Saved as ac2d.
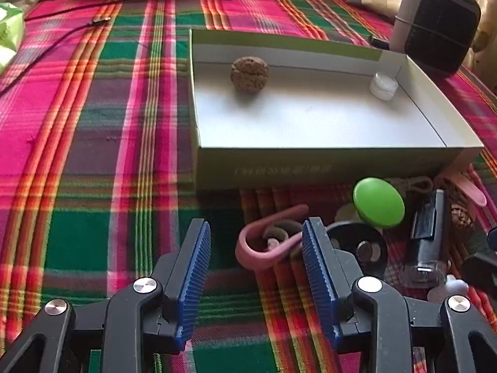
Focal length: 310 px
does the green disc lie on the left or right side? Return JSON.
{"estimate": "right"}

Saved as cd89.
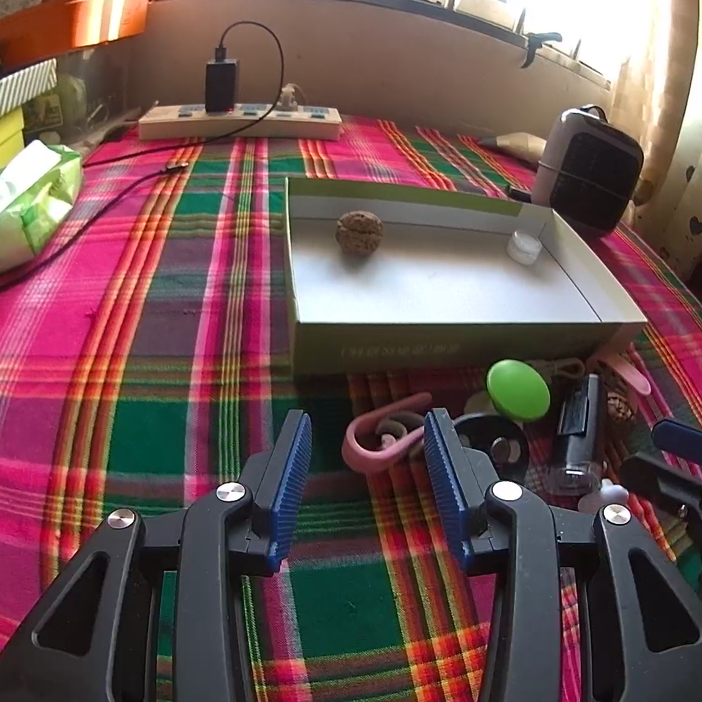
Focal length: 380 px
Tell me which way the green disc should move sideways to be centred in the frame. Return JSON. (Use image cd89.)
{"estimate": "left"}

